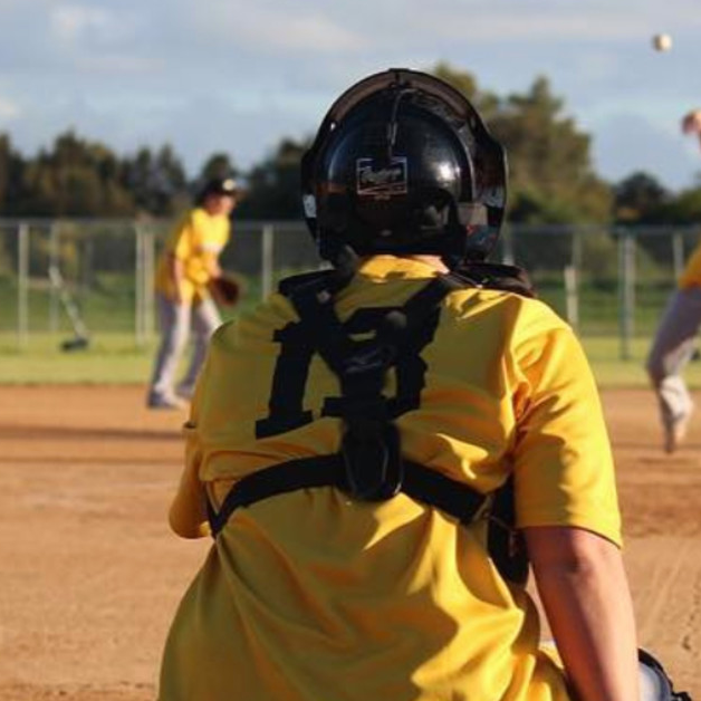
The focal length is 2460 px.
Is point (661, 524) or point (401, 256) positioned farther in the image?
point (661, 524)

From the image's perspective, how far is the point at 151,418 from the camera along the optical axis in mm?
21778

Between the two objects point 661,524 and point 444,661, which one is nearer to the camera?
point 444,661

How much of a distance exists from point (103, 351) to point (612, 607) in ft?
115

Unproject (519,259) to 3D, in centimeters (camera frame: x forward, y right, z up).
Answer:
(4428, 305, 164)

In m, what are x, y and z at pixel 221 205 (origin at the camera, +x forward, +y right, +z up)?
(20.96, -1.09, 1.23)

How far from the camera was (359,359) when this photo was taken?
3948 mm

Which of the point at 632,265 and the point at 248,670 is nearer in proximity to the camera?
the point at 248,670

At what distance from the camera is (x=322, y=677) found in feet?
12.7

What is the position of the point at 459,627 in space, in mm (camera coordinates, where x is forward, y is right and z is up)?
(3847, 170, -435)

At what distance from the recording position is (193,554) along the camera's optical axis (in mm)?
11947

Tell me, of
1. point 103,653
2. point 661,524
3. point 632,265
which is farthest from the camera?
point 632,265

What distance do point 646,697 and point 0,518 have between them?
957cm

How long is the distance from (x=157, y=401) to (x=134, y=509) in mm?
8619

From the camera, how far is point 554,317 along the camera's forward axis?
158 inches

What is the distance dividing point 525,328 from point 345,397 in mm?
308

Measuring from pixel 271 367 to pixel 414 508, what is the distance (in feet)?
1.15

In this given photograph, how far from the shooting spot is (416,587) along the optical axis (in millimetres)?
3831

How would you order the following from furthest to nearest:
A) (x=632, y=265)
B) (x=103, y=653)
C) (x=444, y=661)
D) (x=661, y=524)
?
1. (x=632, y=265)
2. (x=661, y=524)
3. (x=103, y=653)
4. (x=444, y=661)

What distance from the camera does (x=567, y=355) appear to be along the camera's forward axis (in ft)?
13.0

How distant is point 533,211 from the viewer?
209 feet

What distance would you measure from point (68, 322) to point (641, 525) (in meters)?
30.2

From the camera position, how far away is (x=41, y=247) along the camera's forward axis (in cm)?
4251
